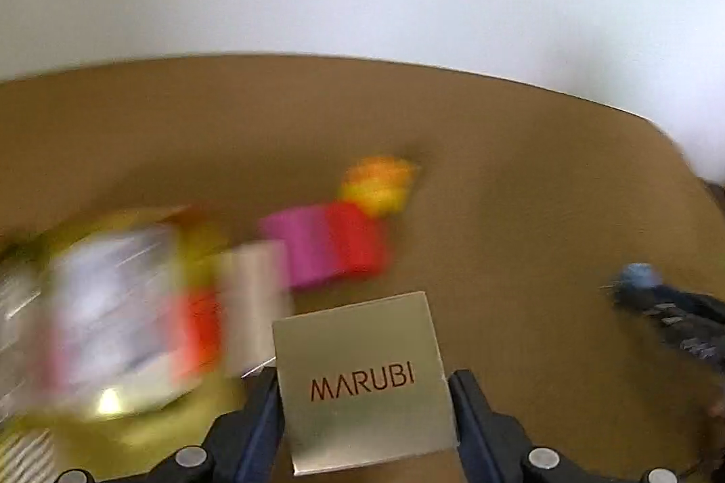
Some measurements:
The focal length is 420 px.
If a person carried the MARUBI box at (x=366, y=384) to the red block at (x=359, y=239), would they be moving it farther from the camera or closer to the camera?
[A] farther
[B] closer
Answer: A
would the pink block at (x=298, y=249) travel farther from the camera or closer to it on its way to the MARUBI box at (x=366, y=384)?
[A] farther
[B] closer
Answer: B
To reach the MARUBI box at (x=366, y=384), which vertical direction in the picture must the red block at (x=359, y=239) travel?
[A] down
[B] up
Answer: A
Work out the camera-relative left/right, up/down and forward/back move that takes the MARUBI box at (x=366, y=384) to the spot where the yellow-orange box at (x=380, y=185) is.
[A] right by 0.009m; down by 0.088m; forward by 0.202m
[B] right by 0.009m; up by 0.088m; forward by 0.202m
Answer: B
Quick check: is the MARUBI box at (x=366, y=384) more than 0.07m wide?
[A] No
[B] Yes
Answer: A
